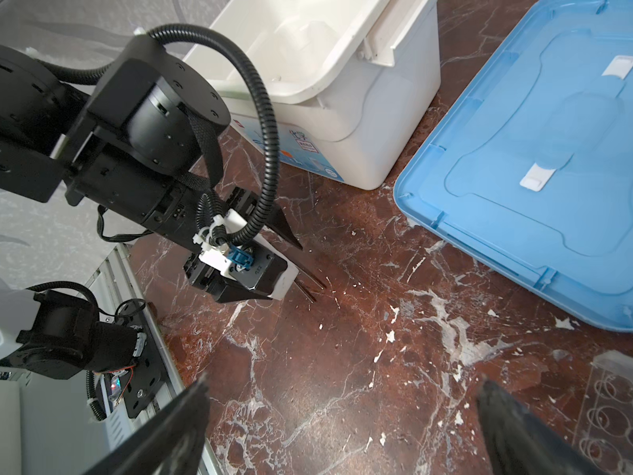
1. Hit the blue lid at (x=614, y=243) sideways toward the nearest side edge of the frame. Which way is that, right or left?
right
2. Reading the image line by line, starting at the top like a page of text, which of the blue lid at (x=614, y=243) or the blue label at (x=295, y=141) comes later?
the blue lid
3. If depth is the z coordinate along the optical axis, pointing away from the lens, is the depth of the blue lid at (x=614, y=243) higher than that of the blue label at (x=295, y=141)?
no
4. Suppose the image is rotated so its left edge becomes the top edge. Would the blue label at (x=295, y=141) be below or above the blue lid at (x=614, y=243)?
above
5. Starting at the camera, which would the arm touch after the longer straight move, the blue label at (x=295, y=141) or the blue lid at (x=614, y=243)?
the blue label
